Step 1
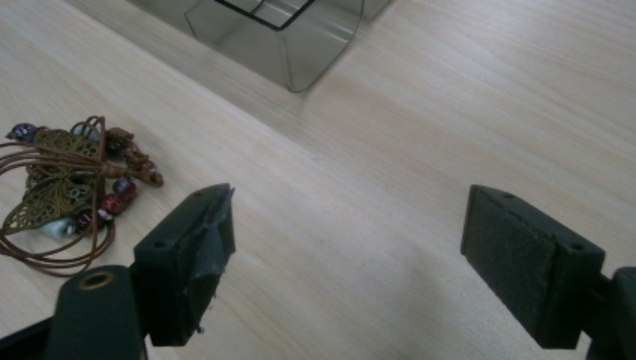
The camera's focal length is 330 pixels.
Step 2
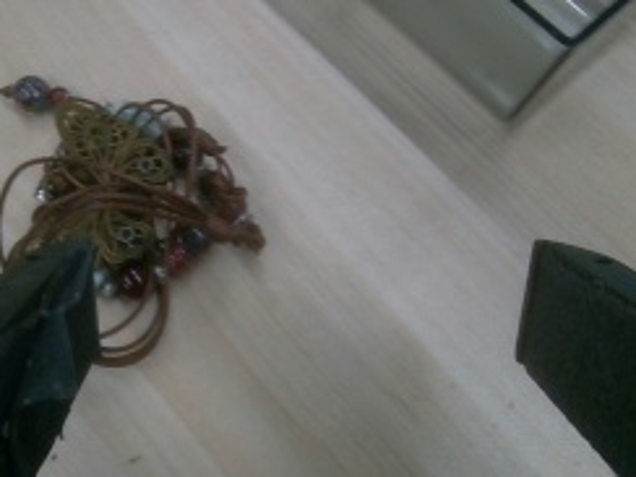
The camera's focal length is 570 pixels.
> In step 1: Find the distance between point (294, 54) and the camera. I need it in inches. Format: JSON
{"value_in": 5.2}
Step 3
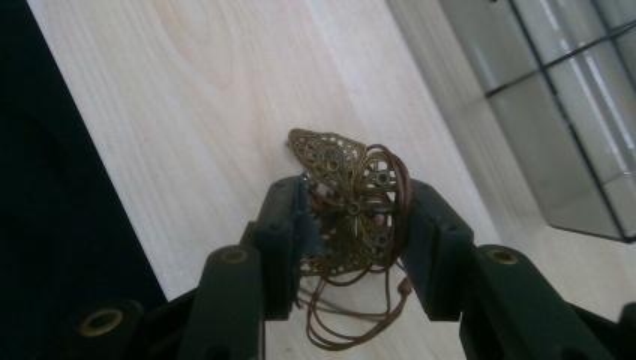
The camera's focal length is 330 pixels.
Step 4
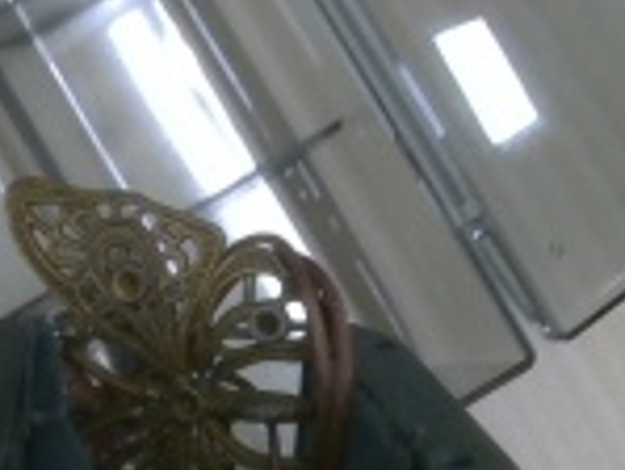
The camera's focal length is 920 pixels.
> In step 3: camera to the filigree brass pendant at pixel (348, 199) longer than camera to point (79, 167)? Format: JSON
{"value": false}
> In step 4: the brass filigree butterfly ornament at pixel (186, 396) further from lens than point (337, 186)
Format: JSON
{"value": false}
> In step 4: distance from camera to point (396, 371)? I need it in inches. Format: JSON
{"value_in": 3.7}
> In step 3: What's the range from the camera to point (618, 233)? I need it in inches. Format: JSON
{"value_in": 4.0}
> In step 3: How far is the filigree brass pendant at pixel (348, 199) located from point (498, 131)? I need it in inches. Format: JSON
{"value_in": 3.5}
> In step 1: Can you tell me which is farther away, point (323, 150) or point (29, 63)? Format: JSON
{"value": "point (29, 63)"}
